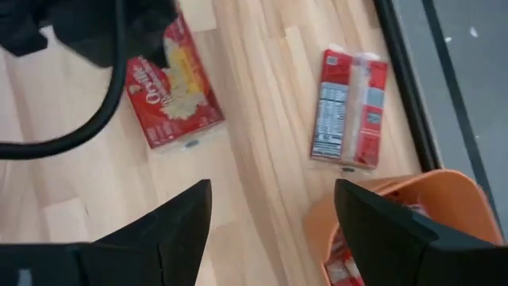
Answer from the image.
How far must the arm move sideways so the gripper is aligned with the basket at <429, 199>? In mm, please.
213 mm right
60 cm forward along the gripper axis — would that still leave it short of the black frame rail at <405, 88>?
no
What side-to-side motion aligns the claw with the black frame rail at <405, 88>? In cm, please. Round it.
22 cm right
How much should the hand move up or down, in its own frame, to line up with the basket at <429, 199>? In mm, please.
122 mm down
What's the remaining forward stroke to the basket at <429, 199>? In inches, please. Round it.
around 7 in
